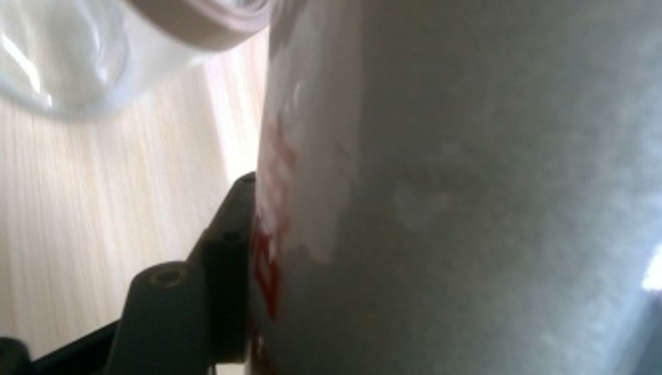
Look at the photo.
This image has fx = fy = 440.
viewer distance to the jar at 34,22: 17.6 cm
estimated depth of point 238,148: 26.9 cm
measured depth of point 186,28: 13.3 cm
